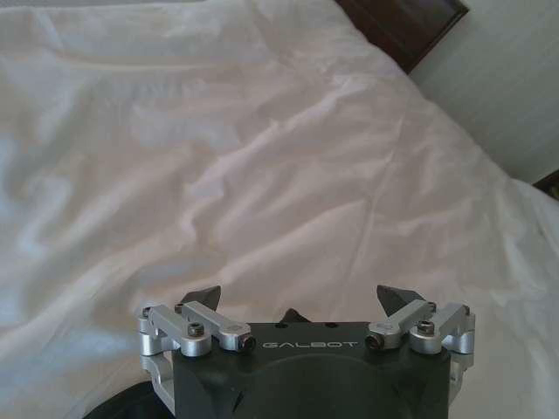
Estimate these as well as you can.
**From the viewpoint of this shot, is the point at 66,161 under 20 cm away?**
No.

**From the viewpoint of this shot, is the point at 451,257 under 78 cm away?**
Yes.

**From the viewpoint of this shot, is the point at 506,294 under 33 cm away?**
No.

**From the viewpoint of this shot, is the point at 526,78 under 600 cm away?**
Yes.

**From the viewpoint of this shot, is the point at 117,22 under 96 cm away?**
Yes.

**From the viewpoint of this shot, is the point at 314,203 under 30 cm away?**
No.

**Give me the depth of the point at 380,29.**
Approx. 242.4 cm.

